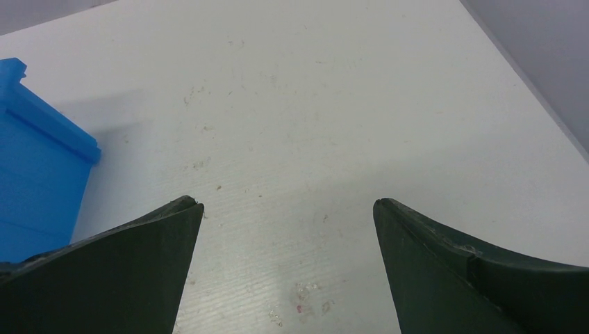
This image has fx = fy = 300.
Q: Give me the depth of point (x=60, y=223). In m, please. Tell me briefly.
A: The z-distance from the camera to point (x=60, y=223) is 0.278 meters.
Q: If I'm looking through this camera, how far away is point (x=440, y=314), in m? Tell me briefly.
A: The z-distance from the camera to point (x=440, y=314) is 0.085 meters.
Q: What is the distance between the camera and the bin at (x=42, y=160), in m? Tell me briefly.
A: The bin at (x=42, y=160) has a depth from the camera of 0.265 meters.
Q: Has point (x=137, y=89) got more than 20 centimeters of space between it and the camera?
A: yes
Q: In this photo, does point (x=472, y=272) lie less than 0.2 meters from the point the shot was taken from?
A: yes
